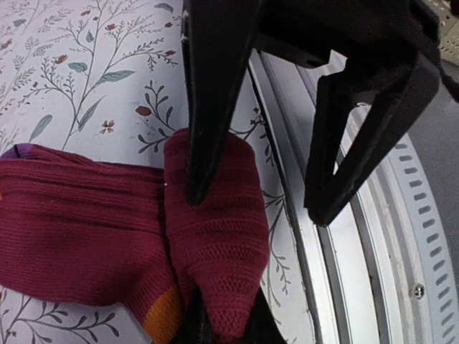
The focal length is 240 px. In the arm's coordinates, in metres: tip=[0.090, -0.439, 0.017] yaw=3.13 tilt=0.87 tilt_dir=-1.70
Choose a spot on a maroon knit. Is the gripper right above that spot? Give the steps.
Maroon knit: at (217, 238)
Spot straight below the gripper: (223, 289)
Offset right in the picture ≈ -0.006 m
Offset up in the picture ≈ 0.021 m
Picture right, in the arm's axes = (cos(yaw), sin(yaw)) = (cos(3.13), sin(3.13)) = (-1.000, 0.012)
Picture up, in the arm's axes = (-sin(yaw), cos(yaw)) = (-0.012, -1.000)
Move = offset right × picture right + offset up × picture up = -0.006 × (-1.000, 0.012) + 0.021 × (-0.012, -1.000) = (0.006, -0.021) m
New position = tip + move = (0.090, -0.439) + (0.006, -0.021) = (0.096, -0.460) m
Distance to move = √(0.006² + (-0.021)²) = 0.022 m
Lined up (within 0.02 m)? 0.022 ≥ 0.02, so no
